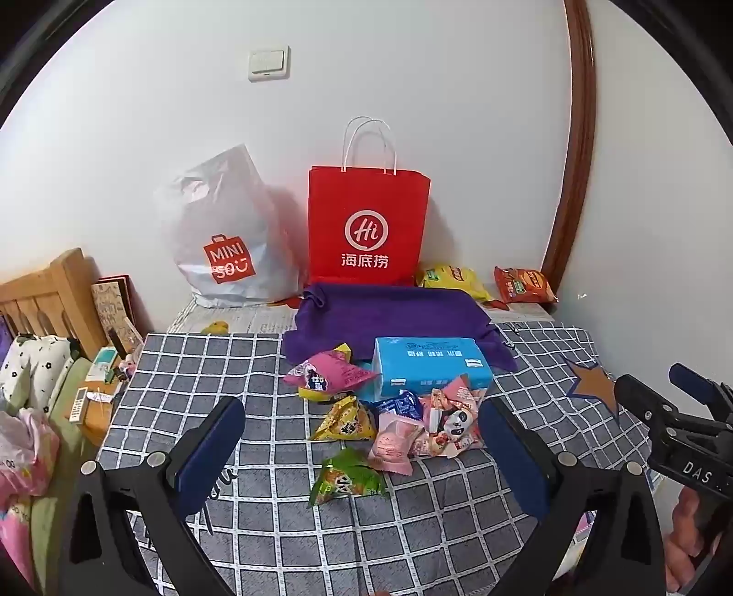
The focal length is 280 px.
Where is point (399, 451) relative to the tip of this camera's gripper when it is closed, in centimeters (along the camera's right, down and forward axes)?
(4.1, 11.0, 14.8)

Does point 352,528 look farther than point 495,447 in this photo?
Yes

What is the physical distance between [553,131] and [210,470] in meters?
0.90

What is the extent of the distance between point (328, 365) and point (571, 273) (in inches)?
29.49

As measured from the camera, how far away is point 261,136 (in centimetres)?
48.5

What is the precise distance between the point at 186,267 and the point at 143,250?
0.27 m

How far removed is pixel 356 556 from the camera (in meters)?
0.19

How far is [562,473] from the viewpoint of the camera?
54mm

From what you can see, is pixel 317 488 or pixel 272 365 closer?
pixel 317 488

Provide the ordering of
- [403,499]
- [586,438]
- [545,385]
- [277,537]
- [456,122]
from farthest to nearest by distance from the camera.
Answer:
[456,122], [545,385], [586,438], [403,499], [277,537]

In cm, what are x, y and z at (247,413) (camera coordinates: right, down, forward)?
(-14.7, 12.3, 32.8)

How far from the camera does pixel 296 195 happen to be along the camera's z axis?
0.57m

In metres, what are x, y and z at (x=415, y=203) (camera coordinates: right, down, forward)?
(0.103, -0.219, 0.502)

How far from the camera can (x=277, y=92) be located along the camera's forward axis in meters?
0.43

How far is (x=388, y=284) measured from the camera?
1.967 ft

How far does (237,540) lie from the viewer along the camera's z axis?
0.622 ft

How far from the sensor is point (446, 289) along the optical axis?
0.60 m

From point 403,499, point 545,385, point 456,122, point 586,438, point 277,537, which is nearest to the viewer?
point 277,537

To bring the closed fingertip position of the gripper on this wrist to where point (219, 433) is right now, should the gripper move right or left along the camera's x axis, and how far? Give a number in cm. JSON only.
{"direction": "left", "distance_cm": 4.7}

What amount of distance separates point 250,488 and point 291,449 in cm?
6.9

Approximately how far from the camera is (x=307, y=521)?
220 mm

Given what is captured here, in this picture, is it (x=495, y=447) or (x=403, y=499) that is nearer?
(x=495, y=447)

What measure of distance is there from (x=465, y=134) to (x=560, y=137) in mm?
318

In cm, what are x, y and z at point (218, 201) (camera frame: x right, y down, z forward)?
(-24.2, -19.8, 40.5)

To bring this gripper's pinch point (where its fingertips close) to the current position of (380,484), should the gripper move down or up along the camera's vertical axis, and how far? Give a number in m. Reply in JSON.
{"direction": "down", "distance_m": 0.129}

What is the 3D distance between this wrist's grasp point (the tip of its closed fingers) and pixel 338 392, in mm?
217

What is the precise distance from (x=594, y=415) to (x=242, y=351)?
597 millimetres
